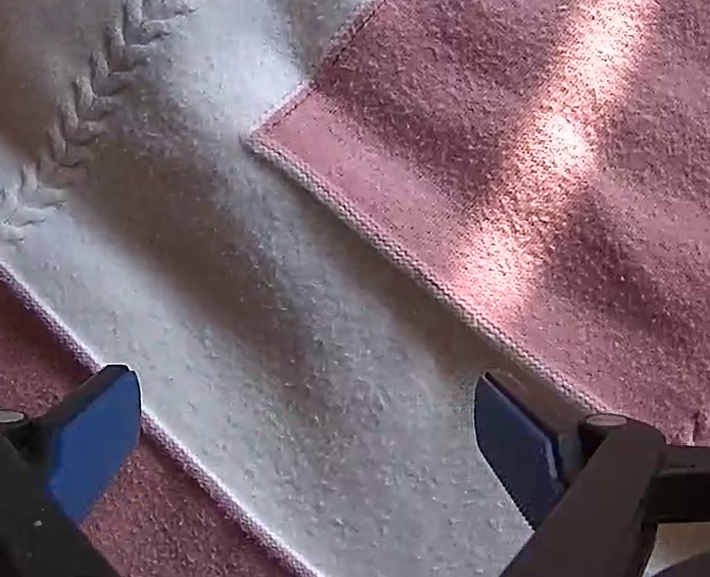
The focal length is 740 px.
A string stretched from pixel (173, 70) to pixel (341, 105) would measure 5.8 cm.
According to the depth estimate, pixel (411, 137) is 23.3 cm from the camera.
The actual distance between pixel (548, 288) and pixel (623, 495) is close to 15.4 cm.
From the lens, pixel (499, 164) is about 22.8 cm away.
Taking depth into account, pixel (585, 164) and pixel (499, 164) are 2.7 cm apart.
